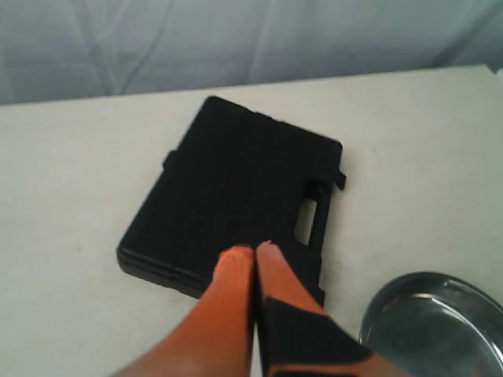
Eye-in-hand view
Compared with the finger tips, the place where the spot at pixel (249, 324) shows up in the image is lower.
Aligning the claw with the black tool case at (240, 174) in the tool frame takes 15 millimeters left and 114 millimeters down.
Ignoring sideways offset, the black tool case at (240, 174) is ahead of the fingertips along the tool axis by 381 millimeters.
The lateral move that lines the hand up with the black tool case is 15 millimeters left.
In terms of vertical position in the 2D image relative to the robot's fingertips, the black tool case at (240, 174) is further up.
